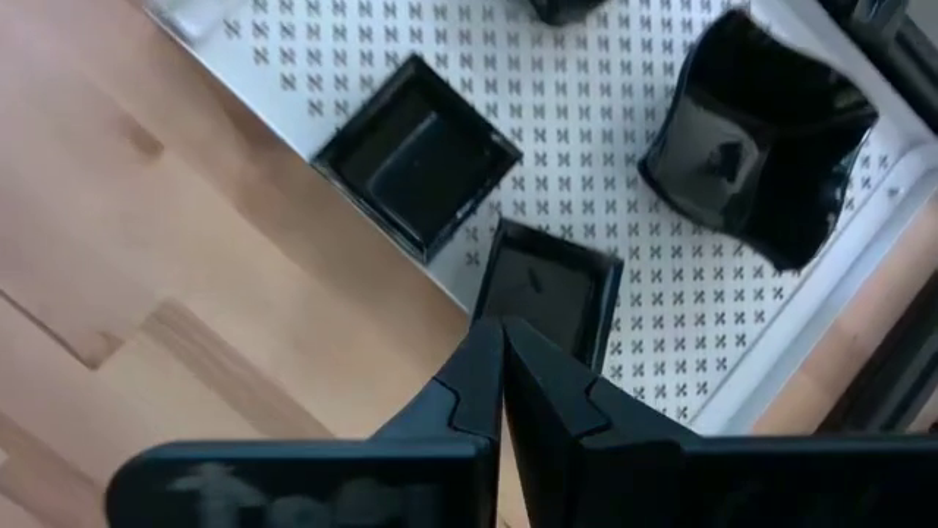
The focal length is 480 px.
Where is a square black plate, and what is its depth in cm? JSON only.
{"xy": [418, 159], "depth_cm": 20.4}
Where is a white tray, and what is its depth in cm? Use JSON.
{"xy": [721, 324], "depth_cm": 23.4}
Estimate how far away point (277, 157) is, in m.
0.208
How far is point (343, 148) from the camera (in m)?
0.195
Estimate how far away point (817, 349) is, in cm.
24.2
